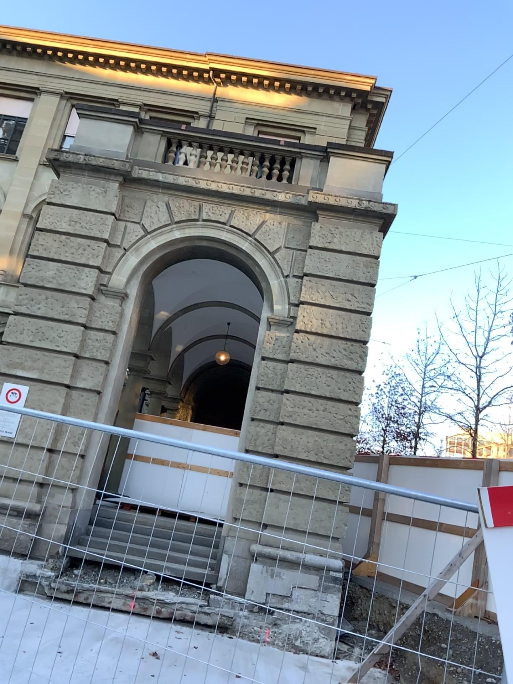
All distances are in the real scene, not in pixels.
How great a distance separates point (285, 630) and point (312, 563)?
1.00ft

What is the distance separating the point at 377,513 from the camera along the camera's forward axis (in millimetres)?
2473

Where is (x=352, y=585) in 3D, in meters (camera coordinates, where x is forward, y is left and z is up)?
(2.43, -0.41, -1.07)

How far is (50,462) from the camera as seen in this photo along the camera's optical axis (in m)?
3.02

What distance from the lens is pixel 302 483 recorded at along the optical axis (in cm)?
258

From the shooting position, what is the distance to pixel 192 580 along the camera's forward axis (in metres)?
2.62

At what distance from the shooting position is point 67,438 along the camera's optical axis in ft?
9.96

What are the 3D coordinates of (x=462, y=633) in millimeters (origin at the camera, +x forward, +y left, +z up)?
(2250, -817, -1180)

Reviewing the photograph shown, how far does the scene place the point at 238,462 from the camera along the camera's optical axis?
107 inches

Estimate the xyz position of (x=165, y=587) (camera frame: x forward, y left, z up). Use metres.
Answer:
(2.63, 0.42, -1.17)

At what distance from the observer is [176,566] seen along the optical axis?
2645 mm

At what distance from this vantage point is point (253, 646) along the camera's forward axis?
2408 mm

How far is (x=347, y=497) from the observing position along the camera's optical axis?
251 centimetres

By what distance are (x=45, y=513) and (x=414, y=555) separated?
1.84m
